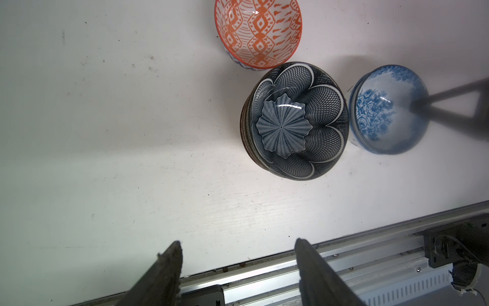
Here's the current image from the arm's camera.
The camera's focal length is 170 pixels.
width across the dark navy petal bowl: 11 cm
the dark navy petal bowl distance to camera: 22 cm
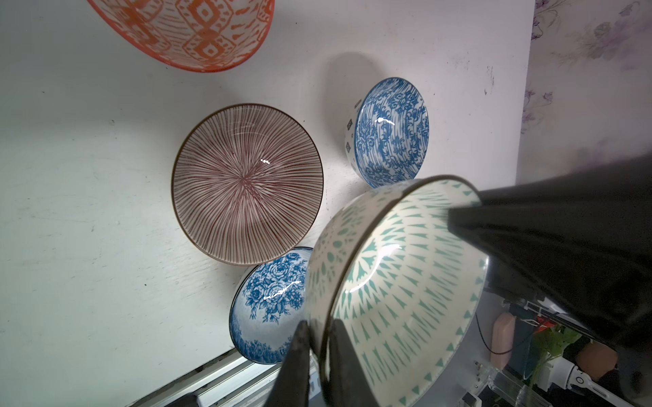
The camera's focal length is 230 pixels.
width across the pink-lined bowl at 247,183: 11 cm
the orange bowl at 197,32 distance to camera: 19 cm
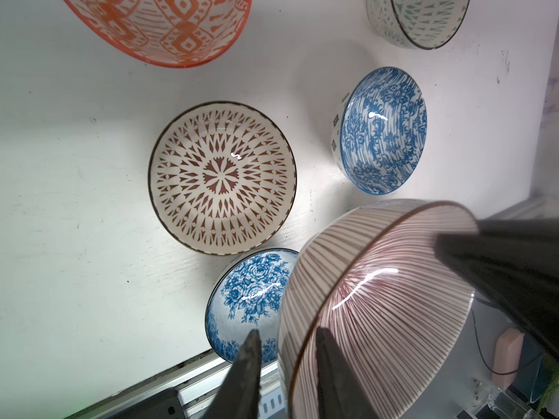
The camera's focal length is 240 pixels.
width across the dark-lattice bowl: 11 cm
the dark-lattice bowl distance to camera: 22 cm
